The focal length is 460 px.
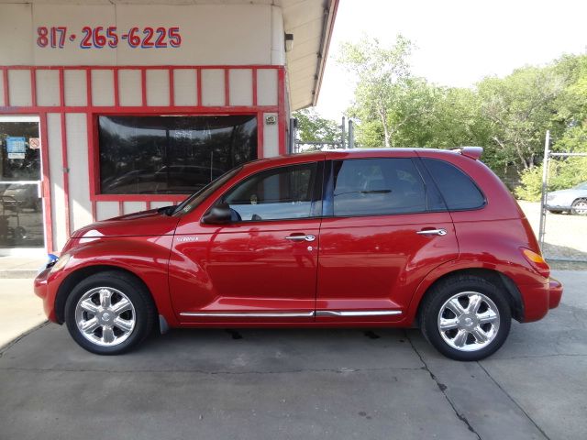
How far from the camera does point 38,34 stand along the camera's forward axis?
7250mm

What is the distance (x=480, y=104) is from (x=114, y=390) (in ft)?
108

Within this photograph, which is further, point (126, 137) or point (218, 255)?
point (126, 137)

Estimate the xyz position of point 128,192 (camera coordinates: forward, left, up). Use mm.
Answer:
(7590, 2739, 450)

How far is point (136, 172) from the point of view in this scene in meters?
7.59

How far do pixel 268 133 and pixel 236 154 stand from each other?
0.66 m

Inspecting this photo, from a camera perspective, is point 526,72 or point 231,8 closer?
point 231,8

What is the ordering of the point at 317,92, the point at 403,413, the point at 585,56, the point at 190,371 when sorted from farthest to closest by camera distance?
the point at 585,56 → the point at 317,92 → the point at 190,371 → the point at 403,413

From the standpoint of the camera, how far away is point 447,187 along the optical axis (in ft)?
12.9

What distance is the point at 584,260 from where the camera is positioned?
7.80 metres

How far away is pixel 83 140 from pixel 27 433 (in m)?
5.53

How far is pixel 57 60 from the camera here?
23.9 ft

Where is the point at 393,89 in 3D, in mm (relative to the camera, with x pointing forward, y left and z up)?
(31859, -7014, 9127)

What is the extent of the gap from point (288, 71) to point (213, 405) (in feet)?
34.4

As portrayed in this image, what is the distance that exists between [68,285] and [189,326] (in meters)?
1.12

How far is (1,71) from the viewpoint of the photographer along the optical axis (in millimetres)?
7312

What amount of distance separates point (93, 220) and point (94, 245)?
3868mm

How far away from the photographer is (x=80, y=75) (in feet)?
23.9

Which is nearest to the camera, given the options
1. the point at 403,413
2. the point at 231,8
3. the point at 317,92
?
the point at 403,413

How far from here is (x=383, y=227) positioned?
382 centimetres

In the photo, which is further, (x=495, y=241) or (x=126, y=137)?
(x=126, y=137)

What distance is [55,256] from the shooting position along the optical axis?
460 centimetres

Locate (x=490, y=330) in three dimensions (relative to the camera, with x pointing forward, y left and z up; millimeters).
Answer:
(3887, -1676, -942)
